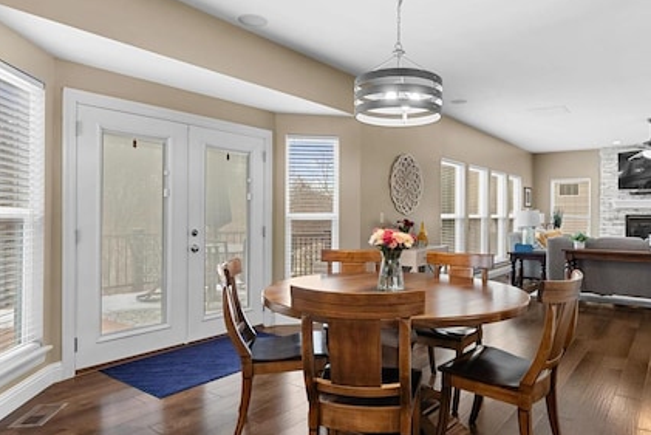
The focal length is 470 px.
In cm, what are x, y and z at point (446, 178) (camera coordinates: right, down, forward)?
(190, -60, 712)

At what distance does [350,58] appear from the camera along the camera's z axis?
4368 mm

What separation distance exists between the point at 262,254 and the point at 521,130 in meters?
5.28

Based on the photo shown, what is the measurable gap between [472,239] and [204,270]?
500cm

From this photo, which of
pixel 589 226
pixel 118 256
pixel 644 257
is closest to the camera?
pixel 118 256

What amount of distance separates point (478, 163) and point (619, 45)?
407 centimetres

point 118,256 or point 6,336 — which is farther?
point 118,256

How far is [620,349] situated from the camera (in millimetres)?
3801

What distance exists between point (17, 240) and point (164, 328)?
135 centimetres

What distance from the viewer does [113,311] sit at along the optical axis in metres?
3.87

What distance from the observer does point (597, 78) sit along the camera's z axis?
4682 millimetres

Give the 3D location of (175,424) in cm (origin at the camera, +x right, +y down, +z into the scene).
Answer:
(-82, 116, 272)

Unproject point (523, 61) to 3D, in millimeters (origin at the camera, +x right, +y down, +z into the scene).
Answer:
(1884, -1481, 4247)

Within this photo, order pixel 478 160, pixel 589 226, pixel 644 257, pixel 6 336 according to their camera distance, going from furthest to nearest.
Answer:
pixel 589 226 > pixel 478 160 > pixel 644 257 > pixel 6 336

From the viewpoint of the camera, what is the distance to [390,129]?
18.5 feet

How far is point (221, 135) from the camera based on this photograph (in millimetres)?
4455

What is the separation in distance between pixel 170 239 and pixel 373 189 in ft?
7.49

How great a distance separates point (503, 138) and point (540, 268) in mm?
2587

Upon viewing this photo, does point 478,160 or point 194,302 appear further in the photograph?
point 478,160

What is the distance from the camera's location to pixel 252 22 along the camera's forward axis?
3666mm

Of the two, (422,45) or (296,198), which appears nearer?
(422,45)

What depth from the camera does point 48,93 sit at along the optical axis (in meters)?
3.45

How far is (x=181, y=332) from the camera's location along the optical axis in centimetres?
423
